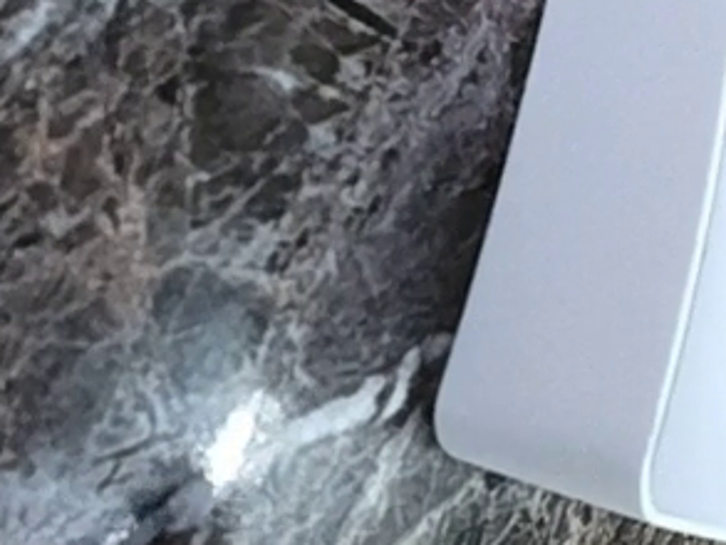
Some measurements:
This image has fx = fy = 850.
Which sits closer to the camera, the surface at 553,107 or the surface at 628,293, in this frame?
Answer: Comparing how far the surface at 553,107 and the surface at 628,293 are from the camera, the nearer is the surface at 628,293.
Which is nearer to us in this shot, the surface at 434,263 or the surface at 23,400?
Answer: Weighing the surface at 434,263 against the surface at 23,400 for camera distance, the nearer is the surface at 23,400.
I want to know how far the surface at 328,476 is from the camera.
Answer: Looking through the camera, the surface at 328,476 is about 12.0 cm away.
